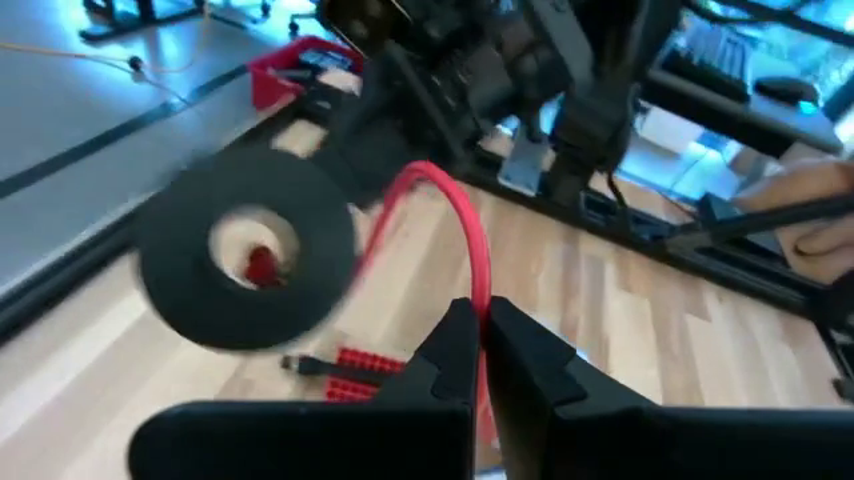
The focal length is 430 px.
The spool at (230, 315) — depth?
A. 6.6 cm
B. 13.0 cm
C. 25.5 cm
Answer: B
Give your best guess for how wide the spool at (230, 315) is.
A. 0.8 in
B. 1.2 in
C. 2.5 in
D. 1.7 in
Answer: C
